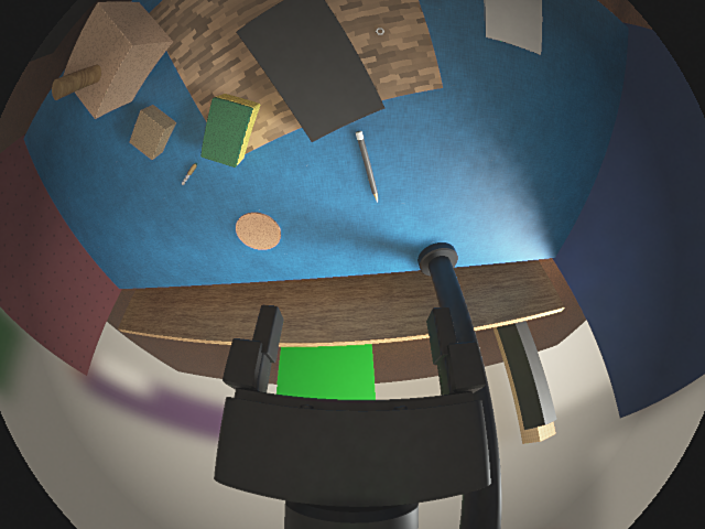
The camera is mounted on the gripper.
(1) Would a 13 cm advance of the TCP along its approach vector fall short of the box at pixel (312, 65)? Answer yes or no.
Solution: yes
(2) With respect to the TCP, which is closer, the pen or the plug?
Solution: The pen is nearer.
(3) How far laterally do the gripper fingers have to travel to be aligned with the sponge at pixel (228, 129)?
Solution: Maybe 17.2 cm to the left.
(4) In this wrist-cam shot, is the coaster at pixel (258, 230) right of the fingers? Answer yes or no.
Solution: no
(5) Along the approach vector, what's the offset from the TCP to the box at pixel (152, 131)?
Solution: Around 23.9 cm to go.
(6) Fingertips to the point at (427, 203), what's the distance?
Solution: It measures 34.3 cm.
